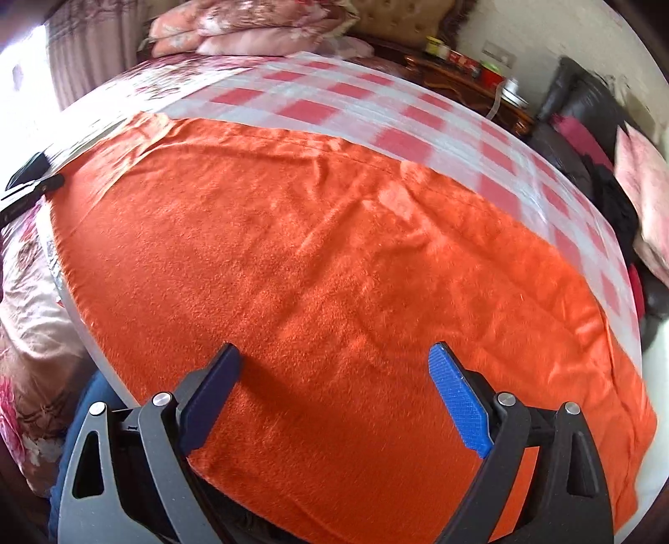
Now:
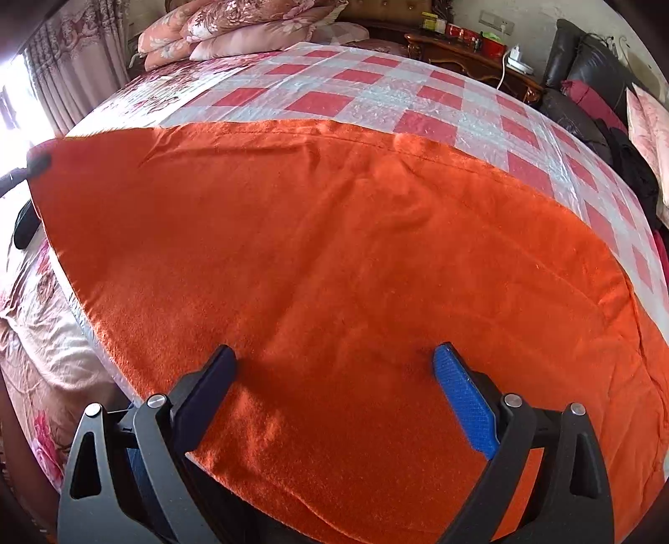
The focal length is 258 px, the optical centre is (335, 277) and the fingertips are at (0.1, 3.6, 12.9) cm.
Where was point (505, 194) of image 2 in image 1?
[498, 228]
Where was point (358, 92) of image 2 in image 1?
[355, 108]
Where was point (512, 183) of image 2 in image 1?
[505, 220]
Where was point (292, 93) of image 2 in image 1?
[286, 100]
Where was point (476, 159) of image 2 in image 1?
[475, 194]
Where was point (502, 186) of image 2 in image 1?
[496, 220]
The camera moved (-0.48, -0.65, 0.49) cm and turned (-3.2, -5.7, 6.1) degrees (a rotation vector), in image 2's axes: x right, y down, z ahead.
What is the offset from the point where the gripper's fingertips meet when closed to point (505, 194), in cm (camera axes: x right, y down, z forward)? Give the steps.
Match in image 1: (498, 228)
Lens distortion: too large to triangulate
Depth by eye ~ 13.4 cm
Right of the camera ~ 11.0 cm
Down from the camera ~ -5.4 cm
Offset = (right, down, depth) - fingertips = (11.0, -5.4, 13.4) - (0.1, 3.6, 12.9) = (10.9, -9.0, 0.5) cm
Would the fingertips close on that exact spot? no
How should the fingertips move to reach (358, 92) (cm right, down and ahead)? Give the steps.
Match in image 1: (355, 108)
Lens distortion: too large to triangulate
Depth by eye ~ 22.9 cm
Right of the camera ~ 2.6 cm
Down from the camera ~ -20.4 cm
Offset = (right, down, depth) - fingertips = (2.6, -20.4, 22.9) - (0.1, 3.6, 12.9) = (2.5, -24.0, 10.0) cm
Would the fingertips close on that exact spot? no
